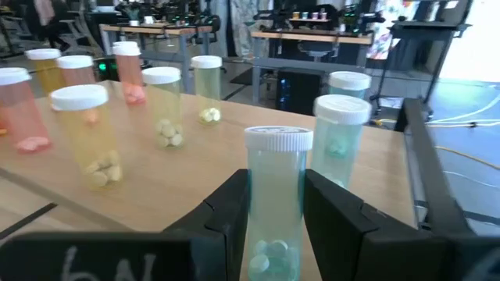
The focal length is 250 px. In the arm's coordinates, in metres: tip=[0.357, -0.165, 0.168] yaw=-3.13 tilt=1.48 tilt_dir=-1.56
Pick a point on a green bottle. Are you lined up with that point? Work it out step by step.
Green bottle: at (276, 198)
Spot straight below the gripper: (272, 181)
Offset right in the picture ≈ 0.000 m
Offset up in the picture ≈ -0.014 m
Picture right, in the arm's axes = (cos(yaw), sin(yaw)) = (cos(-3.13), sin(-3.13)) = (-1.000, -0.012)
Picture up, in the arm's axes = (-sin(yaw), cos(yaw)) = (0.012, -1.000)
Move = offset right · picture right + offset up · picture up = 0.000 · (-1.000, -0.012) + (-0.014) · (0.012, -1.000) = (0.000, 0.014) m
Target = tip + move = (0.357, -0.165) + (0.000, 0.014) = (0.357, -0.151) m
Length of the move = √(0.000² + 0.014²) = 0.014 m
Lined up (within 0.02 m)? 0.014 < 0.02, so yes
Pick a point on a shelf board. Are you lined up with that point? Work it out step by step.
Shelf board: at (187, 176)
Spot straight below the gripper: (272, 181)
Offset right in the picture ≈ -0.053 m
Offset up in the picture ≈ 0.054 m
Picture right, in the arm's axes = (cos(yaw), sin(yaw)) = (cos(-3.13), sin(-3.13)) = (-1.000, -0.012)
Picture up, in the arm's axes = (-sin(yaw), cos(yaw)) = (0.012, -1.000)
Move = offset right · picture right + offset up · picture up = -0.053 · (-1.000, -0.012) + 0.054 · (0.012, -1.000) = (0.054, -0.053) m
Target = tip + move = (0.357, -0.165) + (0.054, -0.053) = (0.411, -0.218) m
Length of the move = √(0.054² + (-0.053)²) = 0.076 m
Lined up (within 0.02 m)? 0.076 ≥ 0.02, so no
